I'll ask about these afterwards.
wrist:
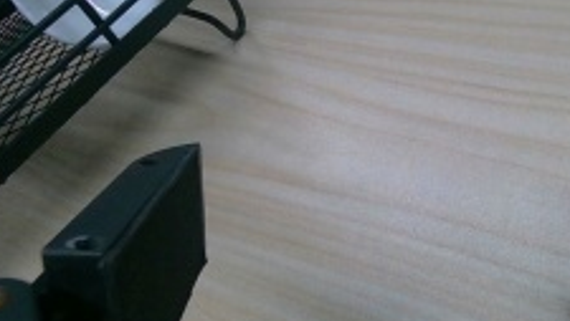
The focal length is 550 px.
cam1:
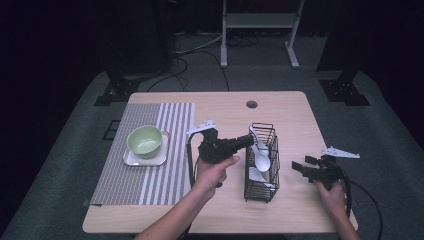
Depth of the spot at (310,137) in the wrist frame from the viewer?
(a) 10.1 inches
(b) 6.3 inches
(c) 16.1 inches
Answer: b
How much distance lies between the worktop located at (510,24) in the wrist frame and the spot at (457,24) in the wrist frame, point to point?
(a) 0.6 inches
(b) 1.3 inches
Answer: a
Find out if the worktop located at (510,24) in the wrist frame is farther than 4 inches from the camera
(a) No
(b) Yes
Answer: b
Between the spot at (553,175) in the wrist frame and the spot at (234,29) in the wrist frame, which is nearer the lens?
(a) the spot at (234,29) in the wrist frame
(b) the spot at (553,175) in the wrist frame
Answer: b
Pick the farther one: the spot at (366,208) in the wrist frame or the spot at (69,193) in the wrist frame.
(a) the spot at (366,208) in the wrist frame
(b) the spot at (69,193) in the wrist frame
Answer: b
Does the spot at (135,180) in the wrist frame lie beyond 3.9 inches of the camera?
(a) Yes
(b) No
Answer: b
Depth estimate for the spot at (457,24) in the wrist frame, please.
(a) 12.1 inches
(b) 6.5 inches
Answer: b
